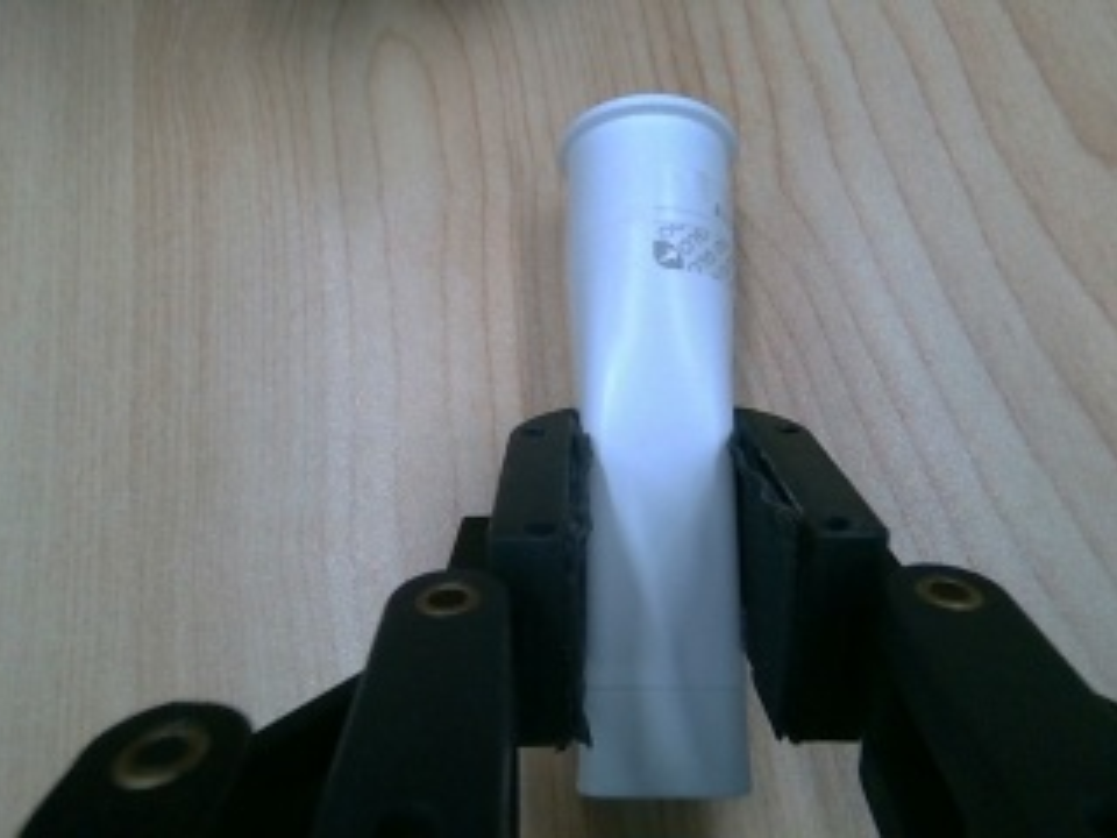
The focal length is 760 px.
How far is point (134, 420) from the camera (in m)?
0.116
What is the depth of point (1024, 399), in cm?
11.7
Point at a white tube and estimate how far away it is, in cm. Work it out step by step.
Pixel: (651, 144)
Opposite edges: (648, 95), (663, 793)
Size in the image = √((663 - 648)² + (793 - 95)²) = 698 px
Physical size ≈ 7.4 cm
Depth = focal length × physical size / size in the image = 760 × 7.4 / 698 = 8.1 cm
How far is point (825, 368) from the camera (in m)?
0.118
